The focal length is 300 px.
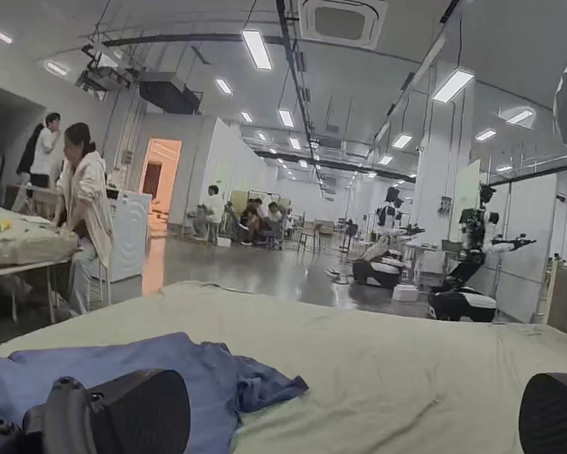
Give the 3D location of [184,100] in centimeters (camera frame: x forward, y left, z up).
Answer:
(689.1, 259.8, 310.5)

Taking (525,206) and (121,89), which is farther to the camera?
(121,89)

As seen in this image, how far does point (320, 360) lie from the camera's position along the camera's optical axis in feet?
2.49

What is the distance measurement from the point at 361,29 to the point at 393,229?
2.88m

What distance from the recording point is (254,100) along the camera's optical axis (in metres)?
8.83

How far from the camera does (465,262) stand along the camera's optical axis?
264.3cm

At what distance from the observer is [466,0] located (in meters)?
2.75

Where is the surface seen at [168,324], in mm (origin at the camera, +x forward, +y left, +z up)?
(872, 373, -294)

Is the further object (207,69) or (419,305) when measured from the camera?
(207,69)

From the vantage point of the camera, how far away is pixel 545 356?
28.73 inches

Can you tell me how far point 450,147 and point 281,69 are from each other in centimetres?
501.3

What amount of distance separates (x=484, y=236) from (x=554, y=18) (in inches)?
183.24

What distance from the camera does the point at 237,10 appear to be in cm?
540.1

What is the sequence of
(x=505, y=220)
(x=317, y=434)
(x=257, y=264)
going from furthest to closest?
(x=257, y=264), (x=505, y=220), (x=317, y=434)

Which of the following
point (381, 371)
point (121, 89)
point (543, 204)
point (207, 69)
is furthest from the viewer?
point (207, 69)

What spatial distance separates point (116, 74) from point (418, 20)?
7.02 m

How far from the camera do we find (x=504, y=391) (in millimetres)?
540

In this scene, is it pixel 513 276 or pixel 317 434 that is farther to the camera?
pixel 513 276

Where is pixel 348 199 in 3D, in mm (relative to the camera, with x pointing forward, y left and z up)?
(8365, -1843, 789)

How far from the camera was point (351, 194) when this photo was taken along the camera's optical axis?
832.8 cm

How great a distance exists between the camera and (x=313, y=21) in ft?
10.35

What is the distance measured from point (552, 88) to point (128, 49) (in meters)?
10.90

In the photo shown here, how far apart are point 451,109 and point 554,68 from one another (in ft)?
9.24
